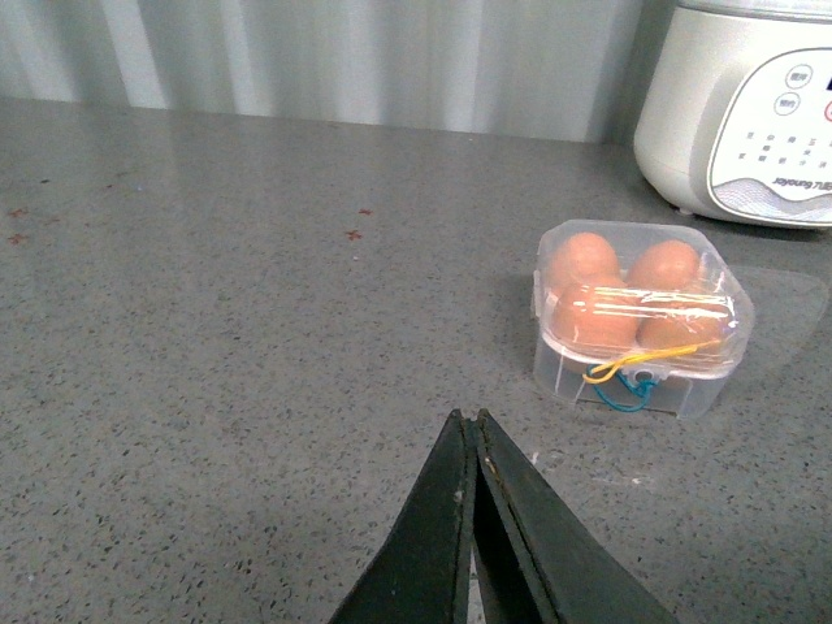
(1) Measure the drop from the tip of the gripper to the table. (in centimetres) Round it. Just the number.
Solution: 11
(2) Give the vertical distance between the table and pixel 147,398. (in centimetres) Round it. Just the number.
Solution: 0
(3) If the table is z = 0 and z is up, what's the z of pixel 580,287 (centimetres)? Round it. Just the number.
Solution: 6
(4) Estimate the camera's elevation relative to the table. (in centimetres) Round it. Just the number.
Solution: 19
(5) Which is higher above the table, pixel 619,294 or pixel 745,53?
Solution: pixel 745,53
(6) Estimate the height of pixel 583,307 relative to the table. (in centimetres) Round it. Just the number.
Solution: 5
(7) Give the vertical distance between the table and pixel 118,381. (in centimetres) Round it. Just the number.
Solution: 0
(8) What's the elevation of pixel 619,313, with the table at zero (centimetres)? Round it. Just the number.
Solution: 5
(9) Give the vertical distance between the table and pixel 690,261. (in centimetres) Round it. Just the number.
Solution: 6
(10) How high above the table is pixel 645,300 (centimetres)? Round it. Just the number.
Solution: 6
